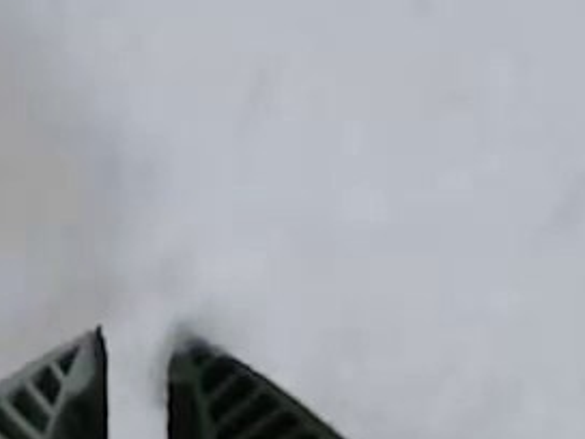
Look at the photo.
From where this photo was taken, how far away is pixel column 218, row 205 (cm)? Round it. 15 cm.
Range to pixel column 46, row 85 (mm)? 142 mm.
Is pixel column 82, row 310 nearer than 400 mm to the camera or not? Yes.
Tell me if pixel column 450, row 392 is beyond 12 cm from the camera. Yes.
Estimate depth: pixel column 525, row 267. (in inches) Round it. 6 in.
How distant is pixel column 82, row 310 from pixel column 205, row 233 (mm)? 22 mm.
